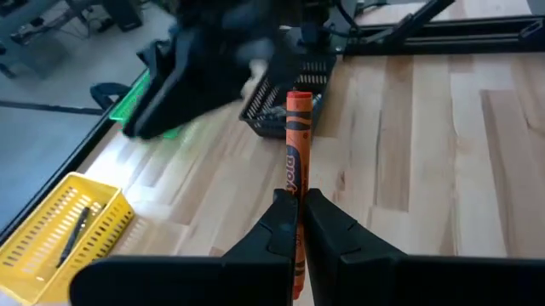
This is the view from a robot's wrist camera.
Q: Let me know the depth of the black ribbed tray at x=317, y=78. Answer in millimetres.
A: 470 mm
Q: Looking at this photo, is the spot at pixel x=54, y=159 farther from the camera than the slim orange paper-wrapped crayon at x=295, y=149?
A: Yes
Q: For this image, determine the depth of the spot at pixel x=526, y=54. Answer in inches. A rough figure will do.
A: 17 in
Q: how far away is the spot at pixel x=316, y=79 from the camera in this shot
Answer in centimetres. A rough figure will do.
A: 47 cm
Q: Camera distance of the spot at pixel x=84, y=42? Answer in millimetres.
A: 3221 mm
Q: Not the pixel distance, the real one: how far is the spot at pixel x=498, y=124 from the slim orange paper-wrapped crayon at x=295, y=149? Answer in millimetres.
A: 390 mm
